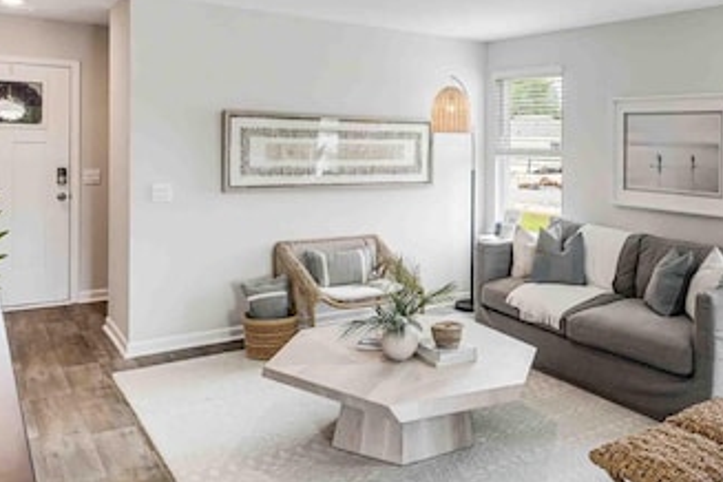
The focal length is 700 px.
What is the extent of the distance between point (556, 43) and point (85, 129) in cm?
408

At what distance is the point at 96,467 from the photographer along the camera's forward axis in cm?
356

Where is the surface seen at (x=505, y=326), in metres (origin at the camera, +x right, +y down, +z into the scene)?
(1.02, 0.60, 4.91)

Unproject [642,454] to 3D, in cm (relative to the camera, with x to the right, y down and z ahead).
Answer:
(95, 72, 232)

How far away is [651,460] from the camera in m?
2.28

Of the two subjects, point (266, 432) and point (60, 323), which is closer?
point (266, 432)

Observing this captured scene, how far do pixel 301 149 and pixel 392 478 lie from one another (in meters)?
2.92

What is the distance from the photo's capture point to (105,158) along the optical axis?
652cm

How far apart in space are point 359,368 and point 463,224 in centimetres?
312

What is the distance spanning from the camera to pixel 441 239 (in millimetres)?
6241

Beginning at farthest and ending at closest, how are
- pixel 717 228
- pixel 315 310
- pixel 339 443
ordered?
pixel 315 310 → pixel 717 228 → pixel 339 443

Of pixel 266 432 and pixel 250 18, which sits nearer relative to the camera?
pixel 266 432

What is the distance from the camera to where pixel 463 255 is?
6.38 metres

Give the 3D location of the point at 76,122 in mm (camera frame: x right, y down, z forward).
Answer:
(-2361, -1034, 6384)

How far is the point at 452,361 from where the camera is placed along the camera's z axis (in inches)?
135

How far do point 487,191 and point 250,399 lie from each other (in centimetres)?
309

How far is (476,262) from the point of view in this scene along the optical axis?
5330mm

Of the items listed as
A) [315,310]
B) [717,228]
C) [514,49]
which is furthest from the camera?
[514,49]

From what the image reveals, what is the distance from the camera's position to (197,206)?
5.23m

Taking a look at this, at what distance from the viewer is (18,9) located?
5.74m

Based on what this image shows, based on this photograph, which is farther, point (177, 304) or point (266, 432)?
point (177, 304)

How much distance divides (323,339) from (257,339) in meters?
1.20

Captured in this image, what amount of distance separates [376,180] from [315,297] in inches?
52.3
